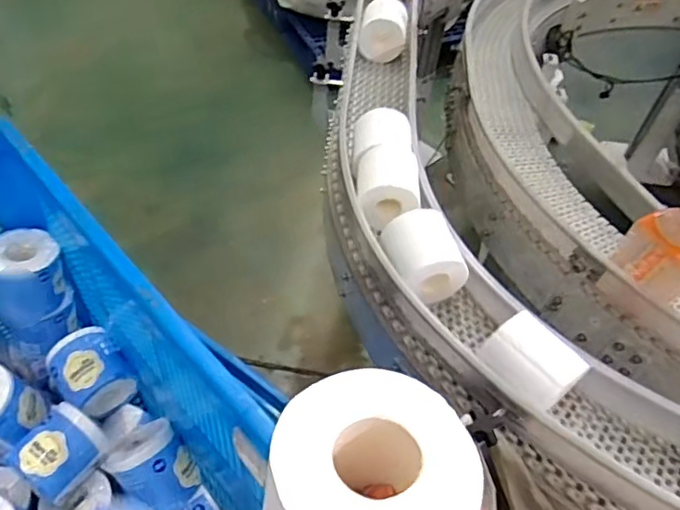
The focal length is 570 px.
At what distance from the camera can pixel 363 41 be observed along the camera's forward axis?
1326 mm

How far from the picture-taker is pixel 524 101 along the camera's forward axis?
1.30 m

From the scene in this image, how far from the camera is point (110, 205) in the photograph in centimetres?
213.9

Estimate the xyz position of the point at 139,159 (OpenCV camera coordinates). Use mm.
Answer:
(-826, -392, 2304)

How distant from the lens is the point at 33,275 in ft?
2.72

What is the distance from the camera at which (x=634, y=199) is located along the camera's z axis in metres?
1.08

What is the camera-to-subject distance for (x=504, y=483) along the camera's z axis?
720mm

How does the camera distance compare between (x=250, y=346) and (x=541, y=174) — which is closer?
(x=541, y=174)

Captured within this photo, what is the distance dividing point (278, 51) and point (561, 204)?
1.86 metres

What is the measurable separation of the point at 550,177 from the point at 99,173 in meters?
1.77

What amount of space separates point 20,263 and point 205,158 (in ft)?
4.88

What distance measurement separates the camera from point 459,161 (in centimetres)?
126.2

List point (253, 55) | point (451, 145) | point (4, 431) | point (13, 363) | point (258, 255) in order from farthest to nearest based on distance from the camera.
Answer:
point (253, 55), point (258, 255), point (451, 145), point (13, 363), point (4, 431)

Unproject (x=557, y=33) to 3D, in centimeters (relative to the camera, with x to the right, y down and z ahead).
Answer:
(59.0, -60.2, 159.8)

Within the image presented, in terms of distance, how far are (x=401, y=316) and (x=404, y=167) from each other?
0.944ft

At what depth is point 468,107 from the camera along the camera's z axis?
1.21m

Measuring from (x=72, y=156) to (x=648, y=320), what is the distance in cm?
217.2

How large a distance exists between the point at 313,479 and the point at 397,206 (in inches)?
28.04

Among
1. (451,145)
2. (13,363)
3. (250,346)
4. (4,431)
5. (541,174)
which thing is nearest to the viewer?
(4,431)

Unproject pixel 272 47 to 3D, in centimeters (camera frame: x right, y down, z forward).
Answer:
(-32.0, -97.7, 268.5)

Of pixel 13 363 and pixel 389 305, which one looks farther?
pixel 13 363

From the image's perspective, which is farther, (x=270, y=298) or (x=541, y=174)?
(x=270, y=298)

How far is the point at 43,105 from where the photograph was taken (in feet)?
8.10
